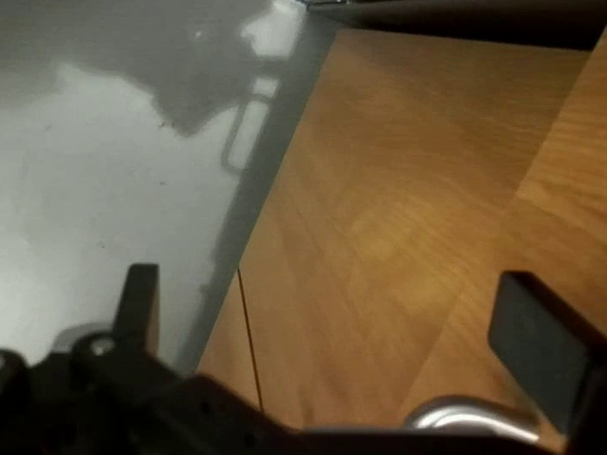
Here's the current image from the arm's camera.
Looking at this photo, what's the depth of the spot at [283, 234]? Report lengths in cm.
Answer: 74.6
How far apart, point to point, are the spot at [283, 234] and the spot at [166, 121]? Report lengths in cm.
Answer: 32.3
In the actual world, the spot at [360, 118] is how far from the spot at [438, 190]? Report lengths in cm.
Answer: 22.7
